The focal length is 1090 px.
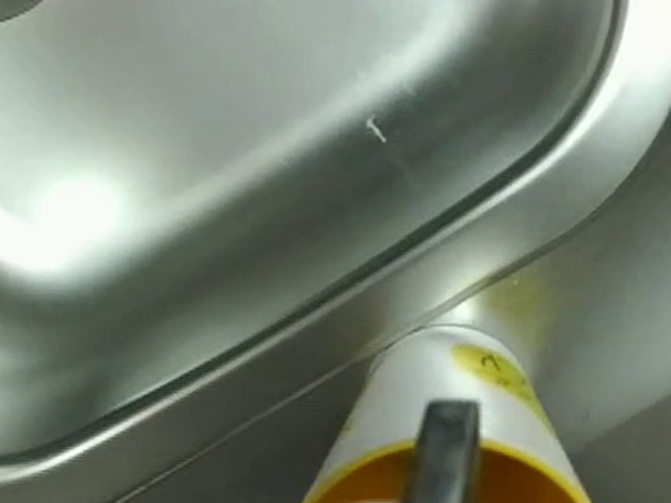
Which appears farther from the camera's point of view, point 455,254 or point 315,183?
point 315,183

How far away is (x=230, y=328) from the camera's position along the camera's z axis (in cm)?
47.8

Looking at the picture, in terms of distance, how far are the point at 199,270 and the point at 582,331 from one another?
211mm

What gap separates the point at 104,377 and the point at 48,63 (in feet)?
0.485

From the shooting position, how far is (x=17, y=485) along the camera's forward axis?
0.451 metres

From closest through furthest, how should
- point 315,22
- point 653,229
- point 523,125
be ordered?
point 653,229 → point 523,125 → point 315,22

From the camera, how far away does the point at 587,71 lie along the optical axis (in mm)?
384

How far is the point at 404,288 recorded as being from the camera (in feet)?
1.366

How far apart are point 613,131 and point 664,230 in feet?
0.146

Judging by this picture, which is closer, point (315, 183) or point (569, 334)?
point (569, 334)

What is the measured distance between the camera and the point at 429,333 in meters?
0.410

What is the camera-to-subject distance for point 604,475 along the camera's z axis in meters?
0.422

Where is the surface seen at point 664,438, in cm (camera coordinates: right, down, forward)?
(13.0, 7.4, 41.6)

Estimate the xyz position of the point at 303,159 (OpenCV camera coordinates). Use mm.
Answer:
(-13, -43, 538)

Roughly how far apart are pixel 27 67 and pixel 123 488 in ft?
0.678

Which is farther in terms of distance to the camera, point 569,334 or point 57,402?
point 57,402

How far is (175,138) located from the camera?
1.786 ft

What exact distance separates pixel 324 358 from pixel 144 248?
0.158 m

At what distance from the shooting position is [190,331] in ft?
1.678

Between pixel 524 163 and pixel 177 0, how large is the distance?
20.5 cm

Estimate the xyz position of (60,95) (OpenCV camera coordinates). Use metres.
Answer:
(-0.123, -0.070, 0.545)

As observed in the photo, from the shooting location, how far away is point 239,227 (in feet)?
1.792

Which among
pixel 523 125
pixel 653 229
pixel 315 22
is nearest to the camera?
pixel 653 229
